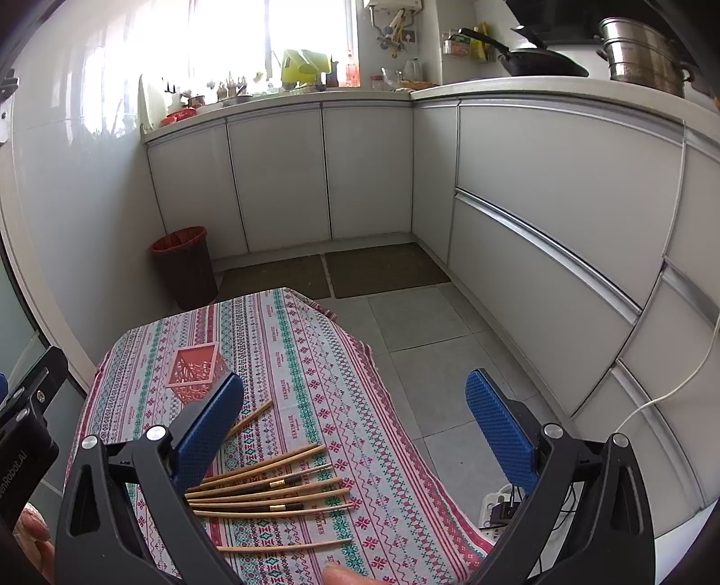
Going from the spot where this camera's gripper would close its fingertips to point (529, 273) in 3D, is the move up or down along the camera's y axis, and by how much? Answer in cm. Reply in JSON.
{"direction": "up", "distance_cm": 9.6}

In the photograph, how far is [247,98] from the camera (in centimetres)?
110.5

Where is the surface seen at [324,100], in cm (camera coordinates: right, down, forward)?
(-12.4, -78.9, 90.0)

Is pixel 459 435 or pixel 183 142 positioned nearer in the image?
pixel 459 435

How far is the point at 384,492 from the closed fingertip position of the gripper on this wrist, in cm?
24.2

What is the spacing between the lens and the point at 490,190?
669mm

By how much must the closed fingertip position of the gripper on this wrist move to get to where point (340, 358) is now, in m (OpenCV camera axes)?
(-0.026, 0.065, 0.329)

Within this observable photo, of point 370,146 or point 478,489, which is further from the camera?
point 370,146

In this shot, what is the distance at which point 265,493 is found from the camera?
26.5 cm

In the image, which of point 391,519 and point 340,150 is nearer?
point 391,519

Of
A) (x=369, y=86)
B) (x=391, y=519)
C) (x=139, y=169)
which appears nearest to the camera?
(x=391, y=519)

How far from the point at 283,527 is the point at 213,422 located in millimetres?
272

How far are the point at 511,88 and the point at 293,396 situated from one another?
2.560 ft

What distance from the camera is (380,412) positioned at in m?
0.369

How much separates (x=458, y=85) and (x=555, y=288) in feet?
2.107

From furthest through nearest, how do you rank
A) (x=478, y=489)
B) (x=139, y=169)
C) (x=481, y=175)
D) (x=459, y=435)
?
(x=139, y=169) → (x=481, y=175) → (x=459, y=435) → (x=478, y=489)

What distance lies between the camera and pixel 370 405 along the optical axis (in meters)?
0.380

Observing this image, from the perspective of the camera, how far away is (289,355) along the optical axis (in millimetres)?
473

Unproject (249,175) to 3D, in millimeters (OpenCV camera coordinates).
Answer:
(-439, -512, 1019)

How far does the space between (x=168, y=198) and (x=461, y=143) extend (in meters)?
1.191

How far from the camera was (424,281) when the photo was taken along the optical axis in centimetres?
111.0

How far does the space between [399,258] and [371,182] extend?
374mm

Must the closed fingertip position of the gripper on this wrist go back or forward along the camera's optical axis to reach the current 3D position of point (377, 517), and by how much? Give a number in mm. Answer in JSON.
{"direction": "forward", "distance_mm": 115}

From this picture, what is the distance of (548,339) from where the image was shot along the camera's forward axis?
0.544 metres

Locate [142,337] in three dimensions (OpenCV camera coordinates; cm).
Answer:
(-49.8, 9.2, 50.6)

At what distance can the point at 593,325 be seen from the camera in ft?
1.304

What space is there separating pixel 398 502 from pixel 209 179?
1.234m
